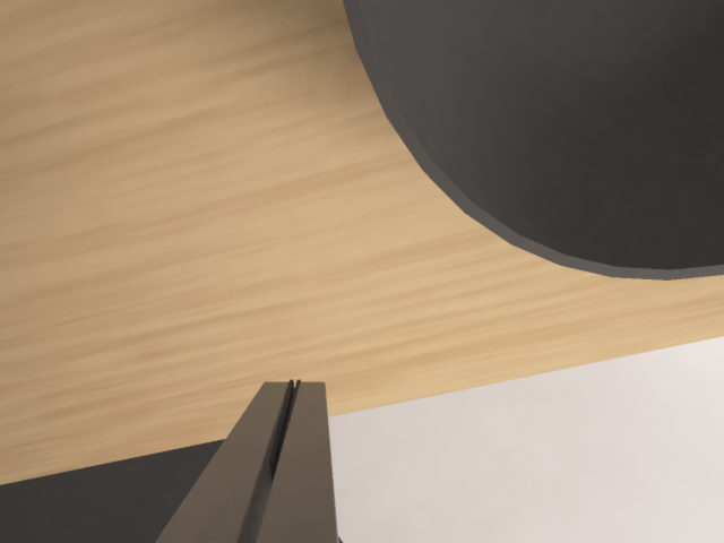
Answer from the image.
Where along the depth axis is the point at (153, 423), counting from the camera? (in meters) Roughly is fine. Around 0.20 m.
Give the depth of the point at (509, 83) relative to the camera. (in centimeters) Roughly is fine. Its depth is about 13 cm.
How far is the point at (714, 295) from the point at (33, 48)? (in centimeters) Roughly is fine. About 25 cm apart.
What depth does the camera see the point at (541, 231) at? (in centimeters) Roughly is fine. Estimated at 11 cm.
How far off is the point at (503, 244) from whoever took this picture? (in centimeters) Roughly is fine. Roughly 16 cm.
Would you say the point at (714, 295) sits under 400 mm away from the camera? Yes
